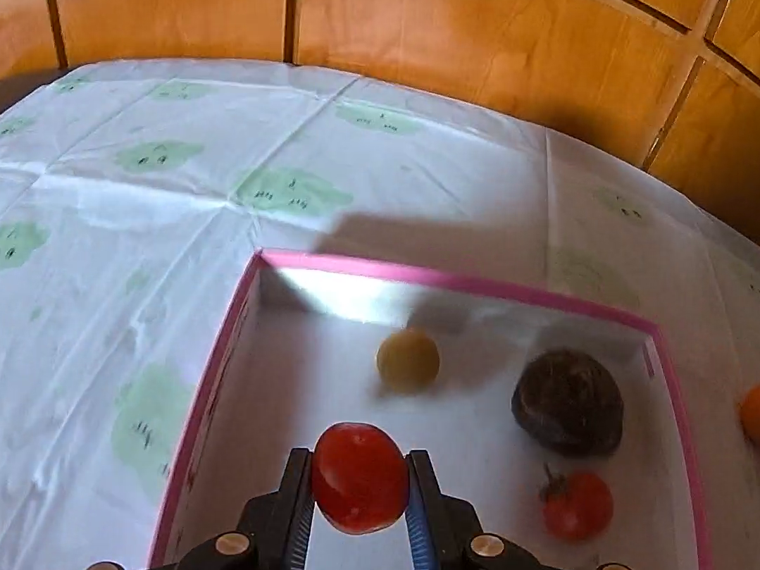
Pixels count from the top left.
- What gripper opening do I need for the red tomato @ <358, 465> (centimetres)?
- Around 2.4 centimetres across.
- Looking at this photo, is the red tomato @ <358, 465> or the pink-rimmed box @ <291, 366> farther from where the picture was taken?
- The more distant is the pink-rimmed box.
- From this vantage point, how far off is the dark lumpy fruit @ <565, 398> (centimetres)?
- Looks like 14.6 centimetres.
